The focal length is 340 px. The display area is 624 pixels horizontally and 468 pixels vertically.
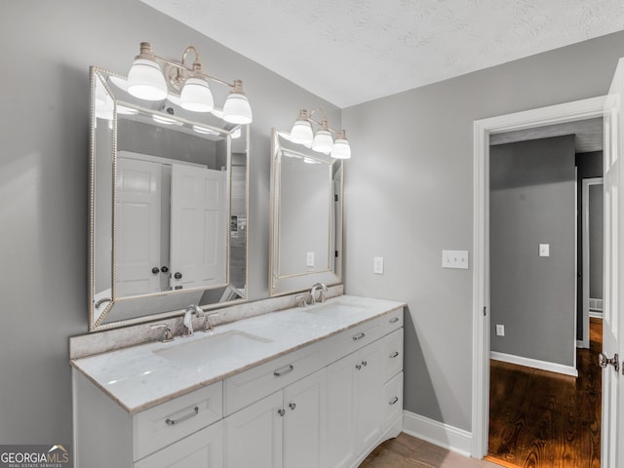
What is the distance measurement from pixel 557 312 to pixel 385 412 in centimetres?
228

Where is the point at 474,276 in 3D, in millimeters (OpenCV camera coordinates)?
(1020, 266, 2148)

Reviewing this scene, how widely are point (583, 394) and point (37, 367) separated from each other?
12.4 feet

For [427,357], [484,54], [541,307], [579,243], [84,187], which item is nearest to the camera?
[84,187]

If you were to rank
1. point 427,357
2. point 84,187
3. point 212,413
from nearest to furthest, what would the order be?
point 212,413, point 84,187, point 427,357

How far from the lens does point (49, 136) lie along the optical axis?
128 centimetres

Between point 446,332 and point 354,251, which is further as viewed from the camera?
point 354,251

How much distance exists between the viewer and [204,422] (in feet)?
3.72

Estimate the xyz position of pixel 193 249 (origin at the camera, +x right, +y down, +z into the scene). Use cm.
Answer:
(-60, 8, 173)

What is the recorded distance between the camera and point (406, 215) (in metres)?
2.43

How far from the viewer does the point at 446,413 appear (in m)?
2.25

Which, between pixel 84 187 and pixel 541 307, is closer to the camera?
pixel 84 187

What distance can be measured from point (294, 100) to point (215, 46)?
648 mm

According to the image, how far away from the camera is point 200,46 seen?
177cm

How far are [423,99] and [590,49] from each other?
2.94 feet

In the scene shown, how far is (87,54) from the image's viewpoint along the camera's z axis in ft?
4.51

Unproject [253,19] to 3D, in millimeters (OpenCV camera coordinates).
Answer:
(-289, -1047, 1674)

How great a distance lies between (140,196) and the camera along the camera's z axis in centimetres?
150

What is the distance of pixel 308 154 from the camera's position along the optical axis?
7.91 ft

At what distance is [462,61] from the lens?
6.74ft

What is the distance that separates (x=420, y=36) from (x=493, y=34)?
0.37 metres

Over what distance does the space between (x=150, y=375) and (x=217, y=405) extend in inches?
9.8
